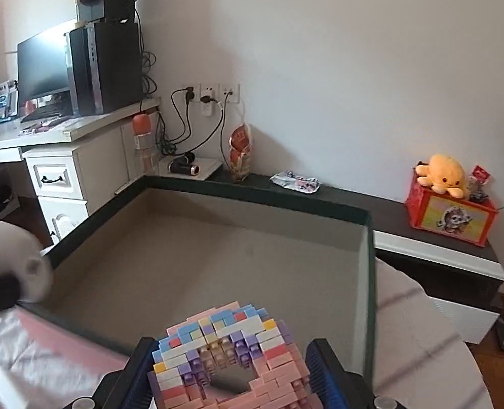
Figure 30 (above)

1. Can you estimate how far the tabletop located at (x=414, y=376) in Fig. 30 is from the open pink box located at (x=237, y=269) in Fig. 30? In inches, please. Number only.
7.7
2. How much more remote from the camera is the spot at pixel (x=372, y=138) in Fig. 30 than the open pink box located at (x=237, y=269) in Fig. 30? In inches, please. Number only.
32.7
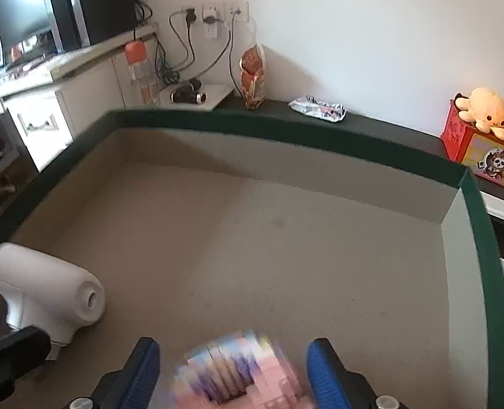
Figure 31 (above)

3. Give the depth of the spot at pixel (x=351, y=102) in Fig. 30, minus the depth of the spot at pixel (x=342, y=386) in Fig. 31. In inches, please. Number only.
40.5
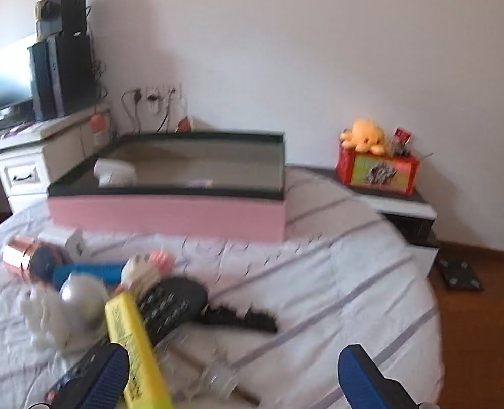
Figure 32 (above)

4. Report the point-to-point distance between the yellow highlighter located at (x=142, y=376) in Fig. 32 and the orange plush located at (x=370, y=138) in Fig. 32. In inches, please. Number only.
47.7
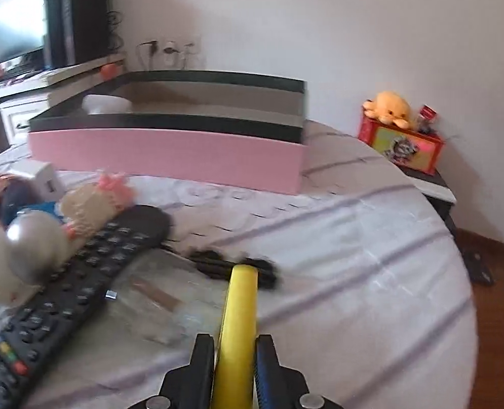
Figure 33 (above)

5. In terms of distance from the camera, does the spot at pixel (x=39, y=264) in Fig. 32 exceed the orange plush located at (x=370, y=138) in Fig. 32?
Nope.
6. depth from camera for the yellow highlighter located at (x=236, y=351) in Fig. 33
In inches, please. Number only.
3.8
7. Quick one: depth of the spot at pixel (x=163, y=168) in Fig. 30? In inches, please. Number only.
49.2
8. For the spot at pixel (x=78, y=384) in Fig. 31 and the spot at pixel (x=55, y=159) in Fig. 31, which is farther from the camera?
spot at pixel (x=55, y=159) in Fig. 31
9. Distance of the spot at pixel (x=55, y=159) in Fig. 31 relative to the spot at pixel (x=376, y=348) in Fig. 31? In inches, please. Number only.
9.2
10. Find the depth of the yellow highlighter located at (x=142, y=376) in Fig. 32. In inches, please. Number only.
5.6
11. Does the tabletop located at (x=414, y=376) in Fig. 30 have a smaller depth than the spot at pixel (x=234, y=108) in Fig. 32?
Yep.
